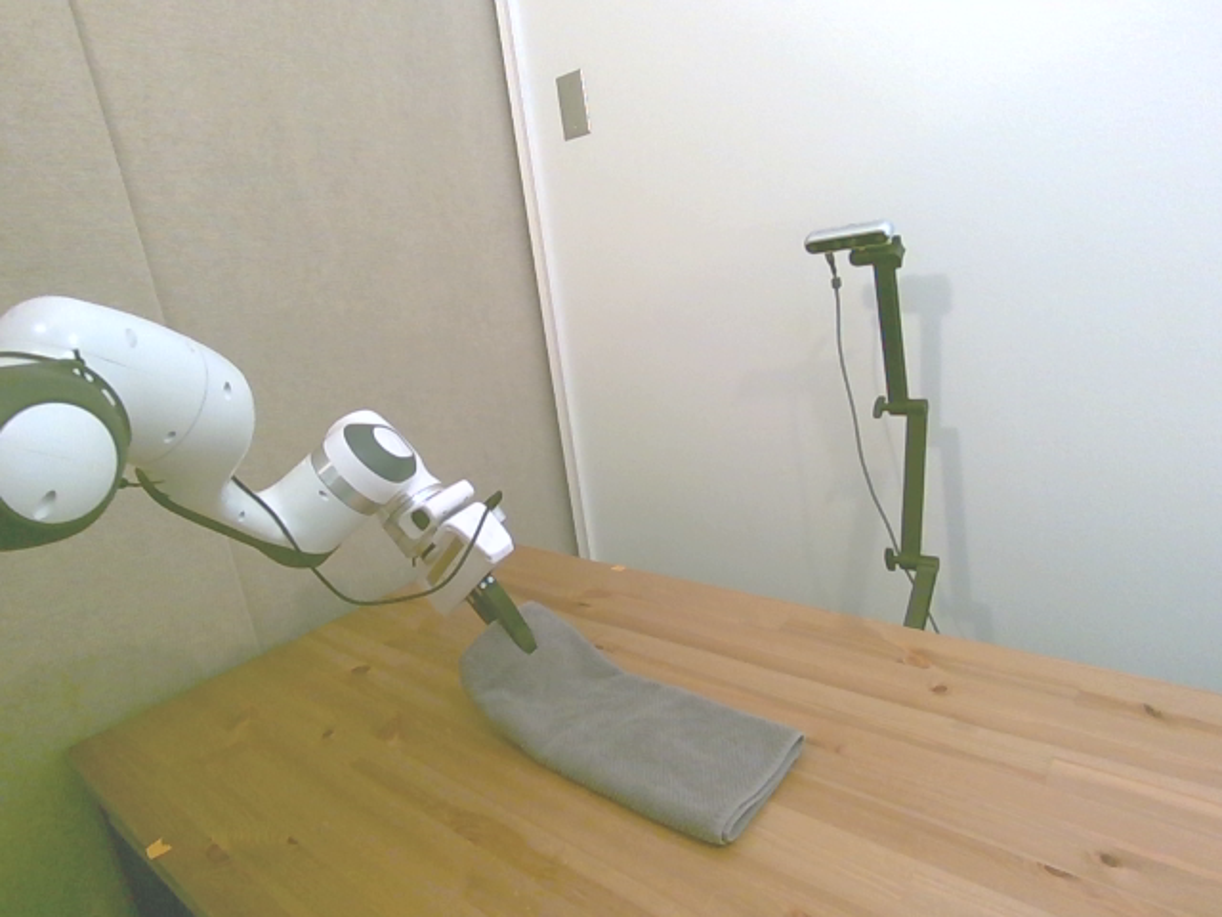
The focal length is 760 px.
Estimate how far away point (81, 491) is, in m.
0.443
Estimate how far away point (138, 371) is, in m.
0.536
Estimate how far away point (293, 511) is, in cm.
79.0
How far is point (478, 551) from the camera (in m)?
0.829
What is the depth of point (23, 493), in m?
0.414
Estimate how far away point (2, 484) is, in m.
0.406
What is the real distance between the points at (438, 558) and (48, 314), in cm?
48.5
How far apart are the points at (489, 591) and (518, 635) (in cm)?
6.1
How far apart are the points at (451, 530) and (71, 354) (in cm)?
41.5
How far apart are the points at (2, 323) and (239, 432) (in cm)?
16.9
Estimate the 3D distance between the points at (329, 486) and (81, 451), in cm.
34.9
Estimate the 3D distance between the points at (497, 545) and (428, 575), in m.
0.164
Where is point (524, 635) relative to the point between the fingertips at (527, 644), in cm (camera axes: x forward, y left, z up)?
-0.7, 0.4, 1.3
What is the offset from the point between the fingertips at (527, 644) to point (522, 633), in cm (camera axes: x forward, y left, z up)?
-0.8, 0.6, 1.5
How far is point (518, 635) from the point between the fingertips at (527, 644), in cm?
2.1
